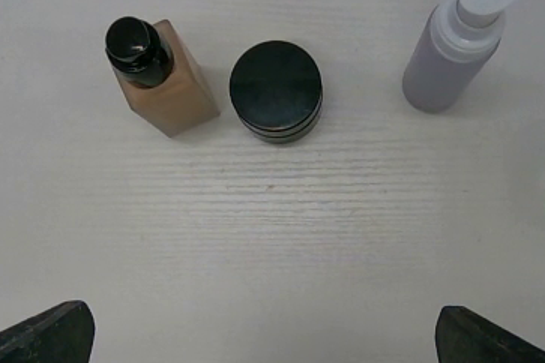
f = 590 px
**After a quarter turn counterclockwise, is the tan bottle seen at (167,78) above or below the pale bottle seen at (457,45)?**
below

**Looking from the camera, where would a wedge on the round black compact seen at (277,90) stop it from drifting sideways into the tan bottle seen at (167,78), right or left?**
left

**In Hebrew reading order, which of the pale bottle seen at (457,45) or the round black compact seen at (277,90) would be read first?**
the pale bottle

